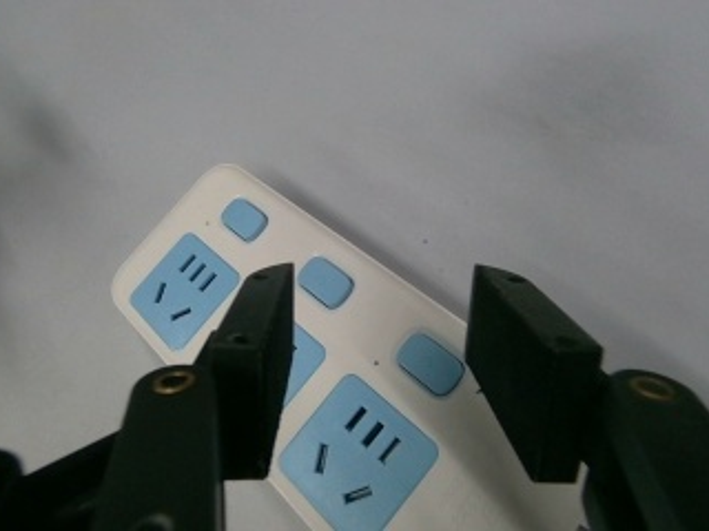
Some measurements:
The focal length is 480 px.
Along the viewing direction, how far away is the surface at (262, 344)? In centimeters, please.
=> 7.2 cm or so.
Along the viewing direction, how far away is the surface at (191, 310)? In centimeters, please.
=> 16.4 cm or so.
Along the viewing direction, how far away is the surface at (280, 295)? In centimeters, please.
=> 9.0 cm or so.
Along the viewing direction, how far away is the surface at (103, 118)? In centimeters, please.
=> 26.9 cm or so.
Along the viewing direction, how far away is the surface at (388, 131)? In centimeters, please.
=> 20.8 cm or so.
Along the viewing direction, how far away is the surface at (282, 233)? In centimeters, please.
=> 16.6 cm or so.
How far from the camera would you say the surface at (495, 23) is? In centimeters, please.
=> Estimated at 21.5 cm.
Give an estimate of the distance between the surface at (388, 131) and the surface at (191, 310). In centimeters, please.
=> About 11.1 cm.
